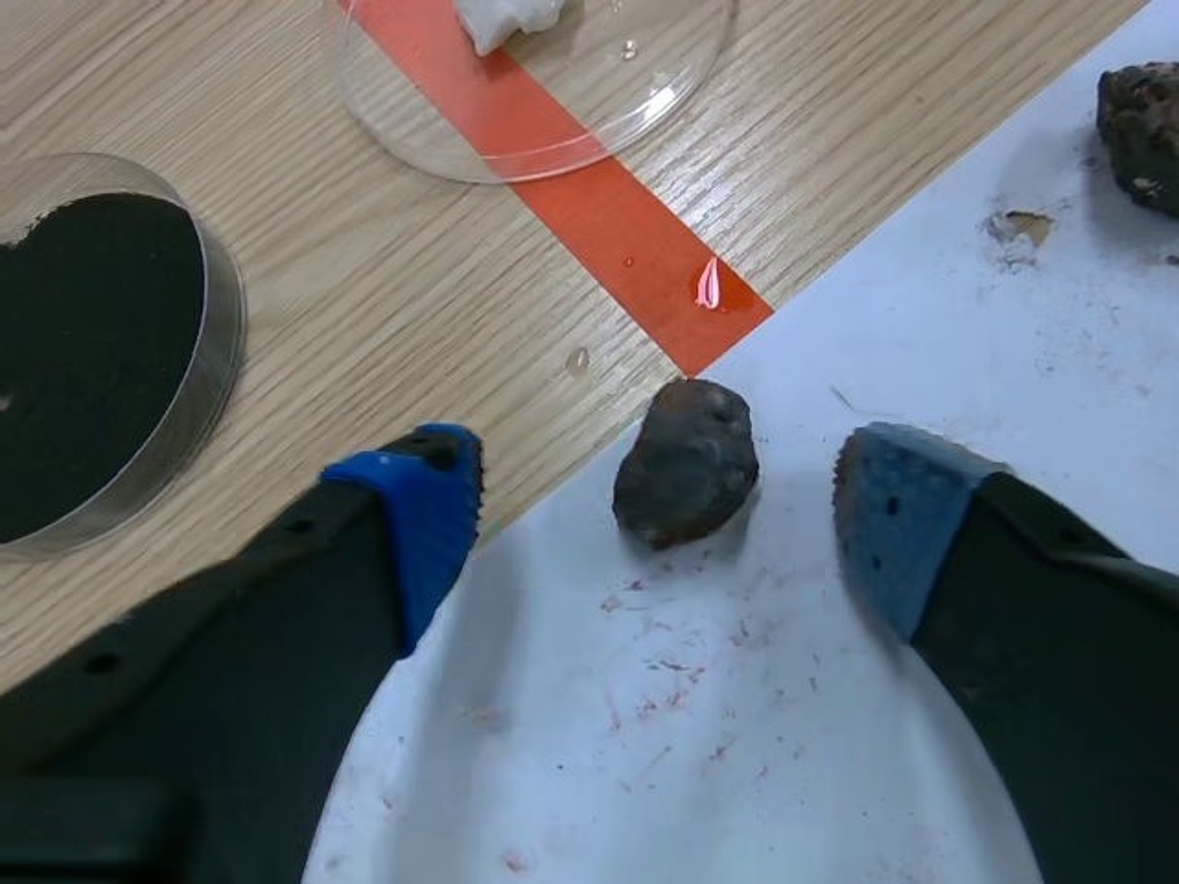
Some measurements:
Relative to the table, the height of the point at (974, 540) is 2.3 centimetres.
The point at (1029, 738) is 2.0 centimetres above the table.
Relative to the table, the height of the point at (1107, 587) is 4.0 centimetres.
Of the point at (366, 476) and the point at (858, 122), the point at (366, 476) is higher.
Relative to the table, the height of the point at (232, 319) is 0.0 centimetres.
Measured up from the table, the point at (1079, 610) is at 3.5 centimetres.
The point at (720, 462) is 1.9 centimetres above the table.
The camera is 12.4 centimetres above the table.
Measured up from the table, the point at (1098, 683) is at 3.4 centimetres.
